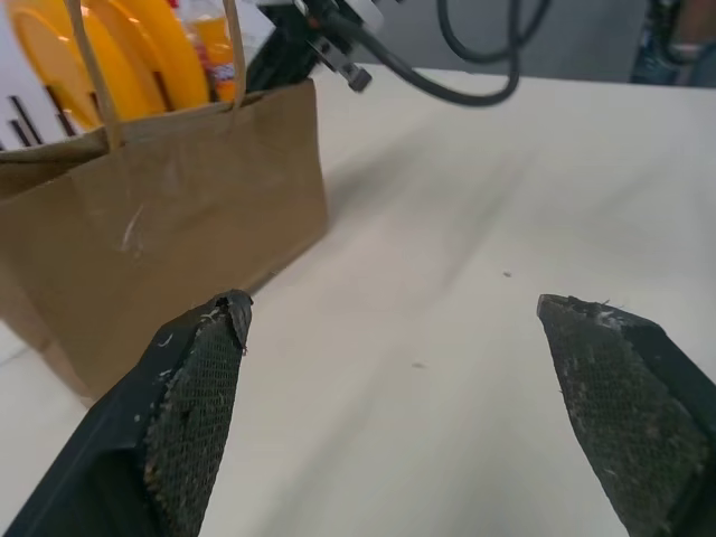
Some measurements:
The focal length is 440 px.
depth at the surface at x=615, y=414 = 74 millimeters.
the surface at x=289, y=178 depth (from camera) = 313 millimeters.
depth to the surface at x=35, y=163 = 193 millimeters.
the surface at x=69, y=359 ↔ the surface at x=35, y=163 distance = 97 millimeters.
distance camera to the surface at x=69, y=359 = 223 millimeters.
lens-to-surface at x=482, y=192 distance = 402 millimeters.
